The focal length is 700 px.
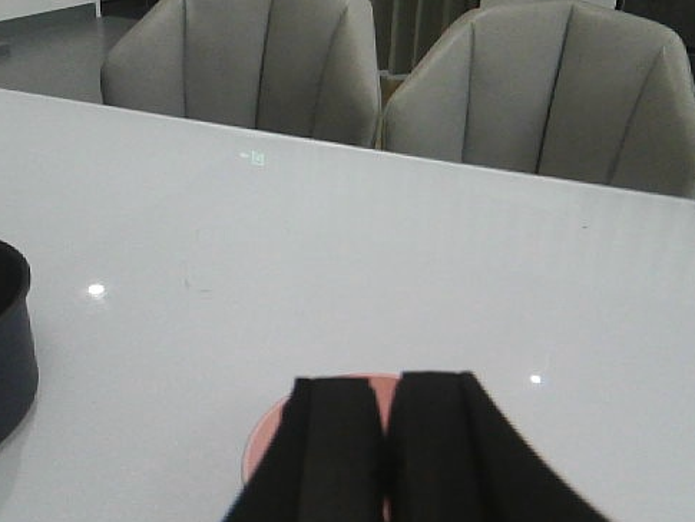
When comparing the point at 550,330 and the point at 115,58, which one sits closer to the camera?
the point at 550,330

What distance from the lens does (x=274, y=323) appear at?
55.9 cm

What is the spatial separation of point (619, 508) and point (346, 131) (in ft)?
2.679

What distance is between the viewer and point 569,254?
687 mm

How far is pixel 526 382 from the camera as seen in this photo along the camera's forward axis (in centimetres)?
51.1

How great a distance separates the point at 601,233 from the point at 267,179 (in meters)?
0.373

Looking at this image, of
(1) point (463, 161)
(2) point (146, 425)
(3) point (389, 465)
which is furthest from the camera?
(1) point (463, 161)

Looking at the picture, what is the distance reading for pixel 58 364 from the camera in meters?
0.501

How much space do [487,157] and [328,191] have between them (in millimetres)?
445

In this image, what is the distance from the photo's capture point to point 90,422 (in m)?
0.454

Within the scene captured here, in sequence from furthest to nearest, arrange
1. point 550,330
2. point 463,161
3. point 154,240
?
point 463,161, point 154,240, point 550,330

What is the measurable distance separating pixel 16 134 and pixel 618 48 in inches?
33.72

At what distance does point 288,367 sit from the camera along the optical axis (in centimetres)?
51.1

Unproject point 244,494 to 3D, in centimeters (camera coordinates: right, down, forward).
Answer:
(-1.2, 2.8, 8.7)

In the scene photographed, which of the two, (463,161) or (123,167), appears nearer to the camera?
(123,167)

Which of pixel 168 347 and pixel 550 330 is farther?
pixel 550 330

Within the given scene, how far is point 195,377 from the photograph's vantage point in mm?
496

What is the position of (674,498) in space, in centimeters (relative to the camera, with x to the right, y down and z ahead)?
(19.4, 14.0, 42.1)

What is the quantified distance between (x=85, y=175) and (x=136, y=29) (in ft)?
1.664

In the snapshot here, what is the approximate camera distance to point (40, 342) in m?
0.523

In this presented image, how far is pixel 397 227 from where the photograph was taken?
0.722m

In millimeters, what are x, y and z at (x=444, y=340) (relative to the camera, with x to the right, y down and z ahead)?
(76, 62, 551)

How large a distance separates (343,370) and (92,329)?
19.3cm
